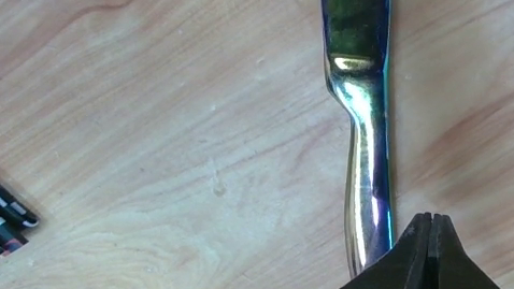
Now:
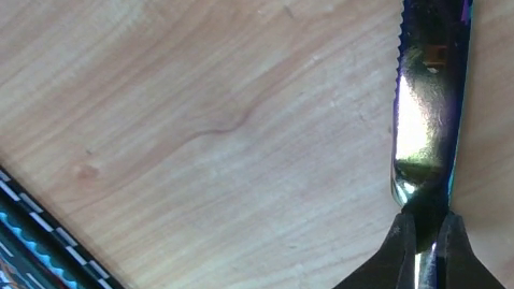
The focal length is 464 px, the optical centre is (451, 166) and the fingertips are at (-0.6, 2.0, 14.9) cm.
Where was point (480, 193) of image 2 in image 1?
[398, 69]
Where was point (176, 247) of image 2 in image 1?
[73, 148]
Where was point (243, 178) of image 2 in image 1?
[142, 62]
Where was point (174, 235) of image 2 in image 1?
[69, 134]
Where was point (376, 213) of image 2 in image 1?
[289, 97]
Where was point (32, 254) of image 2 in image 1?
out of view
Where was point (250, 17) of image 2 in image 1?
out of view
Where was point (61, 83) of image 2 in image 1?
out of view
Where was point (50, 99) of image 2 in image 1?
out of view
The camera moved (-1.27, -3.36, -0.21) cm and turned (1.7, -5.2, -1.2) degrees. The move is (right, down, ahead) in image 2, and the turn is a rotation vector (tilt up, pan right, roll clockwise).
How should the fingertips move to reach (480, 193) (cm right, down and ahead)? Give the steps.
In image 1: (398, 69)
Lens distortion: small
Corrected for the turn = (398, 69) rotated by (-1.7, 5.2, 1.2) degrees = (442, 83)
Parallax in y = 83 - 193 = -110 px
Pixels from centre = 83 - 166 = -83 px
Depth = (focal length * move down - pixels from centre * move ahead) / parallax = (464 * (-3.36) - (-83) * (-0.21)) / (-110) = (-1559.04 - 17.43) / (-110) = -1576.47 / (-110) = 14.3 cm
Right of the camera = (x - centre x) * depth / focal length = (480 - 451) * 14.3 / 464 = 0.9 cm
Down from the camera = (y - centre y) * depth / focal length = (193 - 166) * 14.3 / 464 = 0.8 cm
Offset = (right, down, depth) - fingertips = (0.9, 0.8, 14.3) - (-0.6, 2.0, 14.9) = (1.5, -1.2, -0.6) cm
If I closed now, would that point be between the fingertips? maybe
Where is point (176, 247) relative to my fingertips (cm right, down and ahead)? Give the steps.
In image 1: (73, 148)
Lens distortion: small
Corrected for the turn = (73, 148) rotated by (-1.7, 5.2, 1.2) degrees = (139, 156)
Parallax in y = 156 - 247 = -91 px
Pixels from centre = 156 - 166 = -10 px
Depth = (focal length * move down - pixels from centre * move ahead) / parallax = (464 * (-3.36) - (-10) * (-0.21)) / (-91) = (-1559.04 - 2.1) / (-91) = -1561.14 / (-91) = 17.2 cm
Right of the camera = (x - centre x) * depth / focal length = (176 - 451) * 17.2 / 464 = -10.2 cm
Down from the camera = (y - centre y) * depth / focal length = (247 - 166) * 17.2 / 464 = 3.0 cm
Offset = (right, down, depth) - fingertips = (-10.2, 3.0, 17.2) - (-0.6, 2.0, 14.9) = (-9.6, 1.0, 2.3) cm
If I closed now, would that point be between the fingertips? no
